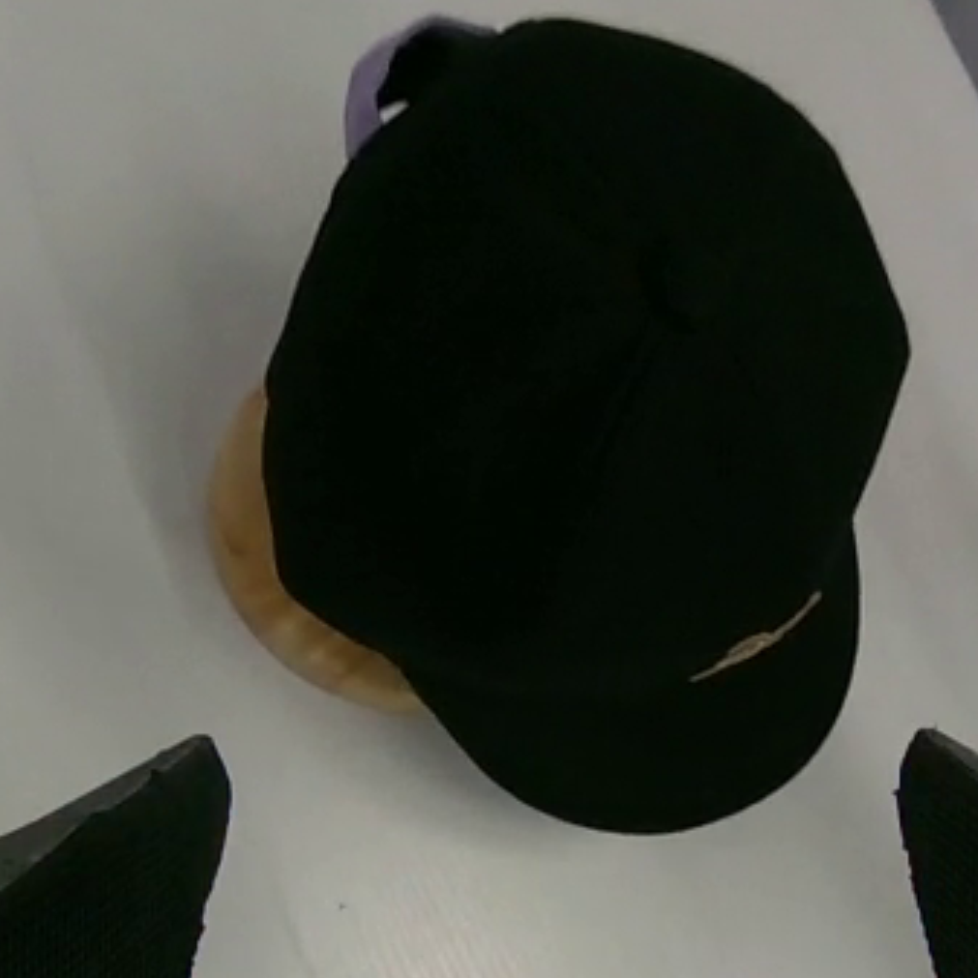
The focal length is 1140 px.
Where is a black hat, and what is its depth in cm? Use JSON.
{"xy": [581, 387], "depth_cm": 26.1}
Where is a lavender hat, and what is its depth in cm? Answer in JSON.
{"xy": [396, 62], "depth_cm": 29.2}
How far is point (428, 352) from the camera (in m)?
0.276
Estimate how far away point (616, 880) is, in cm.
47.1
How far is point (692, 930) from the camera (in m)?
0.481
